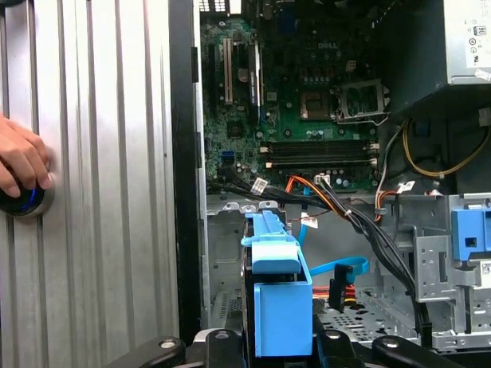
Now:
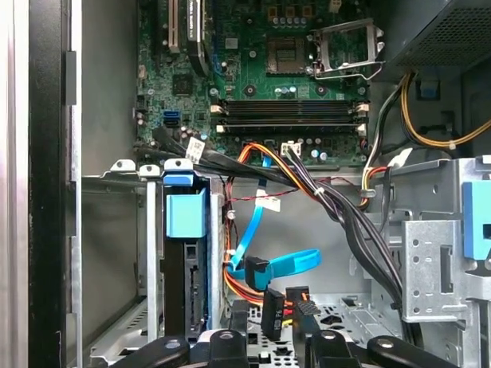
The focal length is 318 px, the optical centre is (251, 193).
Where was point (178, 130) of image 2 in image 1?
[234, 165]
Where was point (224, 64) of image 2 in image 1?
[268, 114]
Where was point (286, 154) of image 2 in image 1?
[320, 184]
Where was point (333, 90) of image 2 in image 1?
[351, 131]
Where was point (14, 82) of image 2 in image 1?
[96, 128]
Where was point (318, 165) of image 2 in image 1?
[341, 189]
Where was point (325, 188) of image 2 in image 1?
[352, 210]
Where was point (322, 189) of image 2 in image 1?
[350, 211]
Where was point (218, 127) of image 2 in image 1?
[267, 164]
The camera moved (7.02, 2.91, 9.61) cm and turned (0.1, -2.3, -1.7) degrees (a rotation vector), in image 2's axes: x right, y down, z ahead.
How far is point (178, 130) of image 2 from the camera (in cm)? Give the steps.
Same point in image 1: (234, 165)
Lens distortion: small
Without the rotation = (234, 165) rotated by (-0.1, 2.3, 1.7) degrees = (248, 165)
Shift in x = 248 - 178 = 70 px
Pixels from centre = 248 - 251 = -3 px
Depth = (focal length * move right - pixels from centre * move ahead) / shift = (318 * 7.02 - (-3) * 9.61) / 70 = (2232.36 - (-28.83)) / 70 = 2261.19 / 70 = 32.3 cm
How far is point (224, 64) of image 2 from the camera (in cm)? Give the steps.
Same point in image 1: (268, 114)
Lens distortion: small
Without the rotation = (268, 114) rotated by (-0.1, 2.3, 1.7) degrees = (283, 115)
Shift in x = 283 - 224 = 59 px
Pixels from centre = 283 - 251 = 32 px
Depth = (focal length * move right - pixels from centre * move ahead) / shift = (318 * 7.02 - 32 * 9.61) / 59 = (2232.36 - 307.52) / 59 = 1924.84 / 59 = 32.6 cm
